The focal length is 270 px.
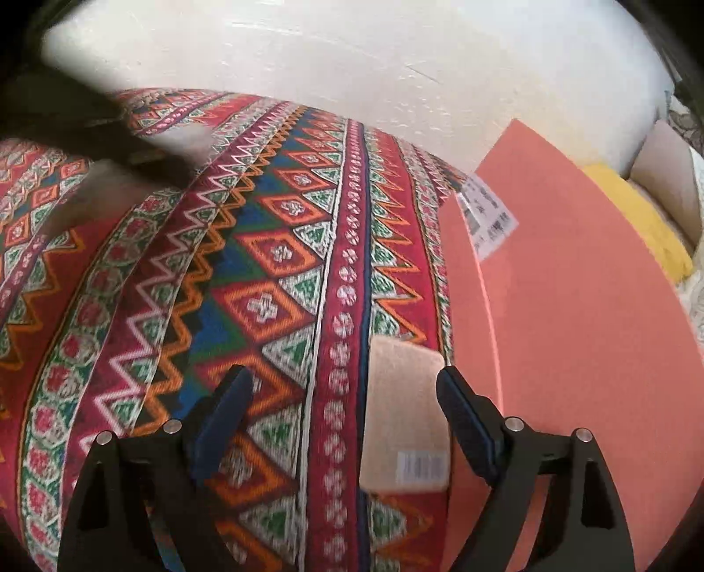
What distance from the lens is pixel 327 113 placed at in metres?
0.380

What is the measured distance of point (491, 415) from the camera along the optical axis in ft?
0.259

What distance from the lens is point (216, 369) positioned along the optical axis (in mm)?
108

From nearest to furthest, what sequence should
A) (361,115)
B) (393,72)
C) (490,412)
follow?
(490,412)
(393,72)
(361,115)

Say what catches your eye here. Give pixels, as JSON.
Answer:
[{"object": "flat beige card", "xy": [405, 418]}]

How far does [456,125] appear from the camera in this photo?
1.376ft

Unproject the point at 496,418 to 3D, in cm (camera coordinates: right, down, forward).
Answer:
(5.1, 4.1, 7.6)

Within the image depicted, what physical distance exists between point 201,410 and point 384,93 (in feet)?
1.708

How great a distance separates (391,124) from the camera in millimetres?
429

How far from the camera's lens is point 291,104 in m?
0.357

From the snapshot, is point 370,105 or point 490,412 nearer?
point 490,412

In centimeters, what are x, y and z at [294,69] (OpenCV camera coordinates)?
(-9.2, -40.1, 34.0)

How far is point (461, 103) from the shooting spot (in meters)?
0.381

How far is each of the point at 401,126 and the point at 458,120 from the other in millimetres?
117

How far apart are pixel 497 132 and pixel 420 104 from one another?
17.6 centimetres

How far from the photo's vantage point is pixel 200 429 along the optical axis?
66 mm

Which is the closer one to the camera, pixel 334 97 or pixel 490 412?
pixel 490 412

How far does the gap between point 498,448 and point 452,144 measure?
55.3 cm
